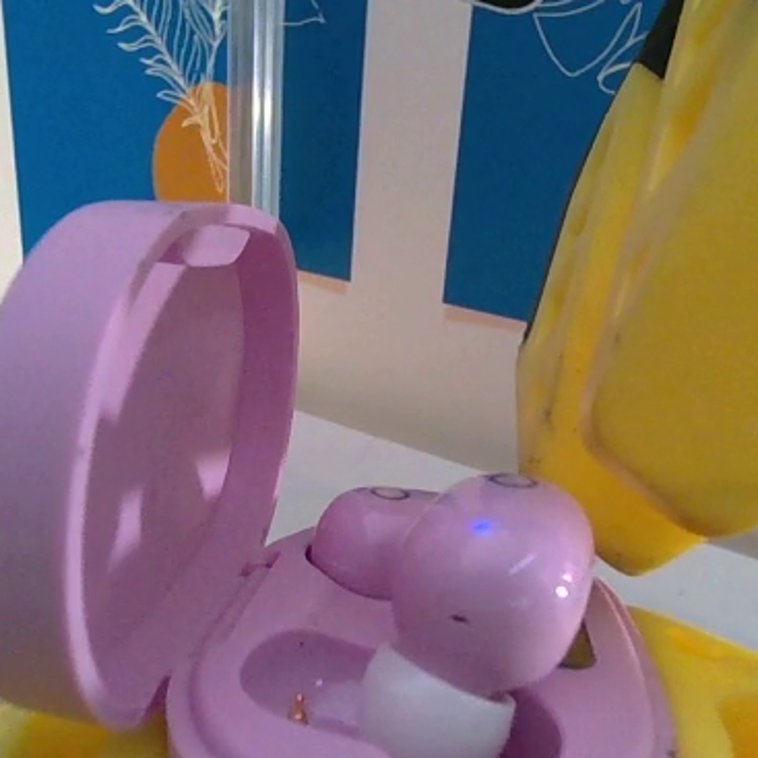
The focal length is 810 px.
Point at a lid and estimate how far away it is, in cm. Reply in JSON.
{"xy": [73, 628], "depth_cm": 5.2}
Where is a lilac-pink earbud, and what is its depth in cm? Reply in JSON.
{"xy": [490, 579], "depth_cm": 6.2}
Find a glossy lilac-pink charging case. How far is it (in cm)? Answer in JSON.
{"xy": [124, 593], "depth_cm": 6.9}
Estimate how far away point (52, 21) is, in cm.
64.4
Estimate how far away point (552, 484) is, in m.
0.076
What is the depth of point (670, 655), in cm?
7.4
